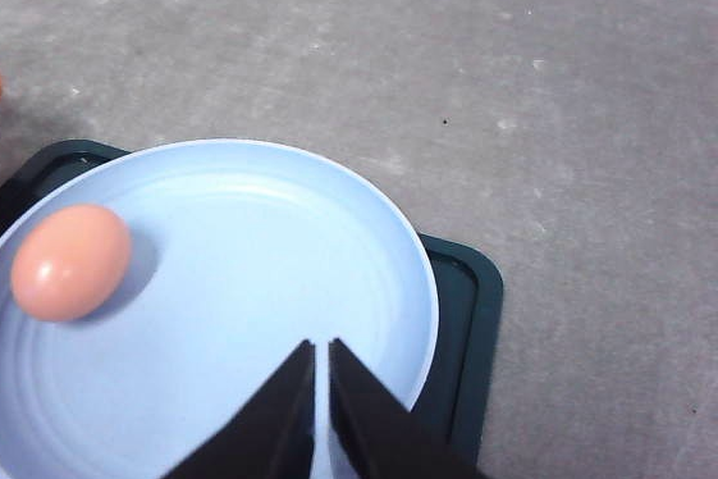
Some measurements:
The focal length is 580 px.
Prompt: Ignore everything else; how wide is the egg?
1) 5.5 cm
2) 2.6 cm
3) 1.2 cm
4) 0.6 cm
Response: 1)

Prompt: What's the z-distance of the egg from the camera?
1) 42.0 cm
2) 24.0 cm
3) 13.8 cm
4) 73.4 cm
Response: 2)

